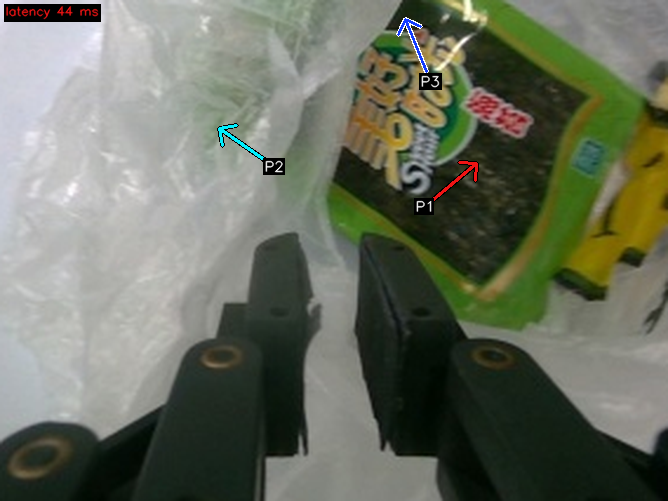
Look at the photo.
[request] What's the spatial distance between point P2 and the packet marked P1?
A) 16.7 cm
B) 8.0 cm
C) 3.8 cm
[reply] B) 8.0 cm
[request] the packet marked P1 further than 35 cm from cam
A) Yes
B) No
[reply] B) No
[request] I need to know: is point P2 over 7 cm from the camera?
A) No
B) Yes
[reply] B) Yes
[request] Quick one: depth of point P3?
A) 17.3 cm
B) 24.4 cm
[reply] A) 17.3 cm
